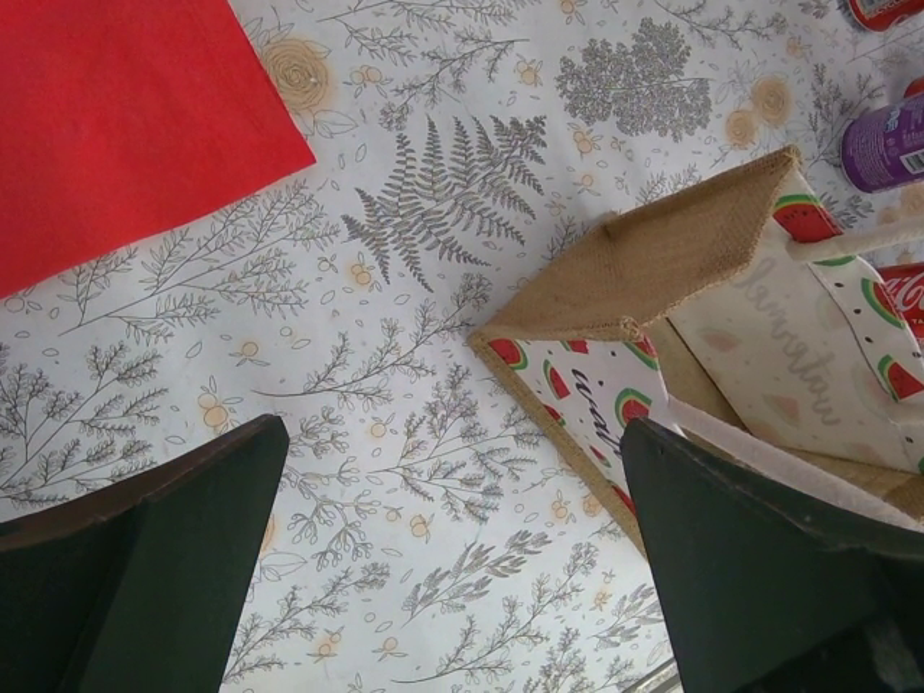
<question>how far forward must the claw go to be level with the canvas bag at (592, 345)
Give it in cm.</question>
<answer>8.1 centimetres</answer>
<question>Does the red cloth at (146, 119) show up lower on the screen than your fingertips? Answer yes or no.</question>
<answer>no</answer>
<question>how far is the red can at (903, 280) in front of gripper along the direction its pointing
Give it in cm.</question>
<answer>21.8 centimetres</answer>
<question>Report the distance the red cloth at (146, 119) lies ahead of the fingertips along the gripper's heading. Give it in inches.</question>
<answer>7.9 inches</answer>
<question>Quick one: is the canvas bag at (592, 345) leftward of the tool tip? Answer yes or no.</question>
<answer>no</answer>
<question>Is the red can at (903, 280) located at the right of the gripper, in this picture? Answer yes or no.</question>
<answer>yes</answer>
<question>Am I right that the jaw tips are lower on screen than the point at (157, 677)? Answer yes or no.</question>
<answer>no</answer>
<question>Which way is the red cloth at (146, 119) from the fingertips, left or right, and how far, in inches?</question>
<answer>6.4 inches left</answer>
